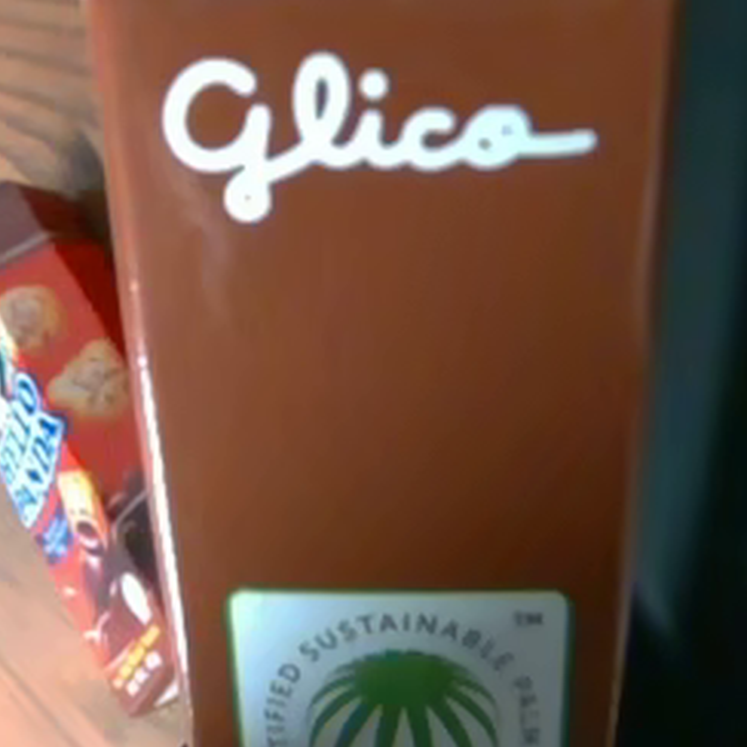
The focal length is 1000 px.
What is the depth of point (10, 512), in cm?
42.5
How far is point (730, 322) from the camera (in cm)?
15.6
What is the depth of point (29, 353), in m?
0.267
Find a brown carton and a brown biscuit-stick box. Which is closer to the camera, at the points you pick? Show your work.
Brown carton: pixel (387, 84), depth ≈ 5.0 cm
Brown biscuit-stick box: pixel (26, 292), depth ≈ 27.4 cm
Depths: 5.0 < 27.4
Closer: brown carton
